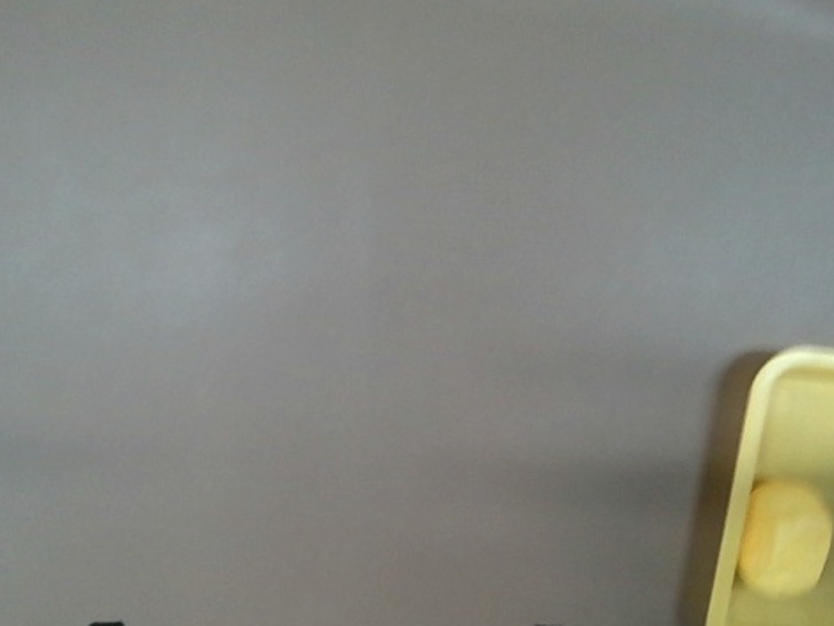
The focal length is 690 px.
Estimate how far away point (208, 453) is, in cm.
59.5
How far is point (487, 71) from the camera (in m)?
0.530
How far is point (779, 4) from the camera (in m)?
0.506
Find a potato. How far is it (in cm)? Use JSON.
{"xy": [786, 536], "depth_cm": 52.2}
